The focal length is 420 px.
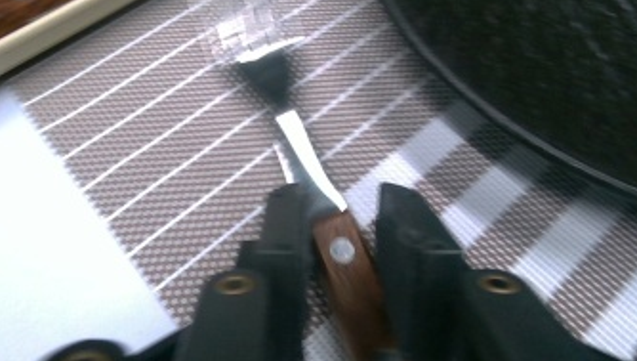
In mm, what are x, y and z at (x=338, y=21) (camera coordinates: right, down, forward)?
(7, -56, 149)

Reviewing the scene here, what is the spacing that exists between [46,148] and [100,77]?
2.9 centimetres

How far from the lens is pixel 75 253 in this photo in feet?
0.36

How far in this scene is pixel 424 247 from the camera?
7.3 cm

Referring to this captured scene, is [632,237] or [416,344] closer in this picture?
[416,344]

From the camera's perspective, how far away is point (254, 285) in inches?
2.67

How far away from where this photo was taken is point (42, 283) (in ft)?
0.35

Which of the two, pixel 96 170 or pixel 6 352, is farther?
pixel 96 170

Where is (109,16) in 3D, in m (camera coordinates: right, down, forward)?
(-0.074, -0.058, 0.144)

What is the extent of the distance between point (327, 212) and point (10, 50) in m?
0.11

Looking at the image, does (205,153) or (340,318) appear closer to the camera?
(340,318)

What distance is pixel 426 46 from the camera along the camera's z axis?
116 mm

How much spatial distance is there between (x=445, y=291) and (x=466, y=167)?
0.06m

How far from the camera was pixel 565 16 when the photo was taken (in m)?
0.14

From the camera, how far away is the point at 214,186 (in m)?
0.12

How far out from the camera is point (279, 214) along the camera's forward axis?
0.09 metres

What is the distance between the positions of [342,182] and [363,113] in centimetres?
2.5

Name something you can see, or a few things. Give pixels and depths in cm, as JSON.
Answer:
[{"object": "striped placemat", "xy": [166, 144], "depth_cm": 12.5}]
